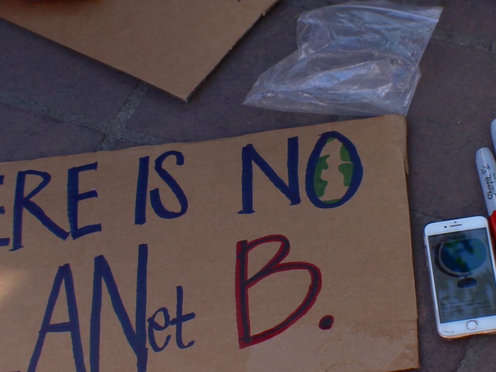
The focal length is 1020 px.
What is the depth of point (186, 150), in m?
1.182
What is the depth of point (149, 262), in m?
1.114
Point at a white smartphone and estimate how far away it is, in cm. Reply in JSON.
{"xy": [463, 278], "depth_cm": 106.6}
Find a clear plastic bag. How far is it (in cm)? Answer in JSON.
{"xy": [349, 60], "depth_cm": 121.7}
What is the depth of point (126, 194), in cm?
116.3
